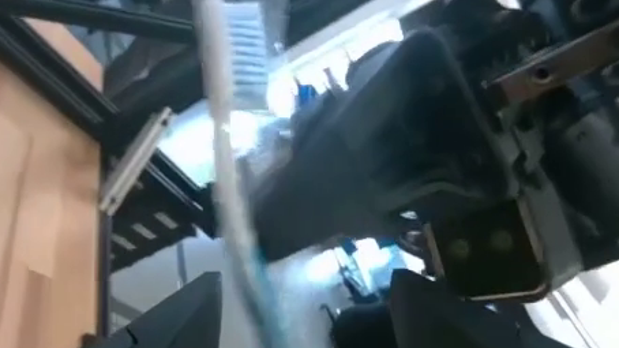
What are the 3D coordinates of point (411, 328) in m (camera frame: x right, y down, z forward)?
(0.021, 0.033, 0.094)

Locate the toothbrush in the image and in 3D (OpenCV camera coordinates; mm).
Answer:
(227, 158), at (-22, -4, 117)

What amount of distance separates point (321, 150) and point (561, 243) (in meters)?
0.11

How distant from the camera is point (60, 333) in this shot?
349 millimetres

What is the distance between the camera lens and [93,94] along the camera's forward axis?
55.4cm

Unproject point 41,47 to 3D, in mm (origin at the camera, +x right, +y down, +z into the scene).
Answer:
(-315, -149, 500)

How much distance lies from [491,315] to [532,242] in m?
0.11

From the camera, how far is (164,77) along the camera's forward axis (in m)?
0.55

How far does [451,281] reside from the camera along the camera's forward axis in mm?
194

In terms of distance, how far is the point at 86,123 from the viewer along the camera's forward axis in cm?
53.6

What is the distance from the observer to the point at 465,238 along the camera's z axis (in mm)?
190

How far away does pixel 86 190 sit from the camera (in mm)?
487

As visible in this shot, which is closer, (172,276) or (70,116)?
(70,116)

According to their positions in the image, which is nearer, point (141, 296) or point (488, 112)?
point (488, 112)

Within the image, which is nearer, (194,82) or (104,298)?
(104,298)

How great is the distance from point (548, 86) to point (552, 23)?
0.066 feet

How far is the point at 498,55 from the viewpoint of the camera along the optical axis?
0.481 feet

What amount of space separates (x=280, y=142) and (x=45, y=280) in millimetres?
338
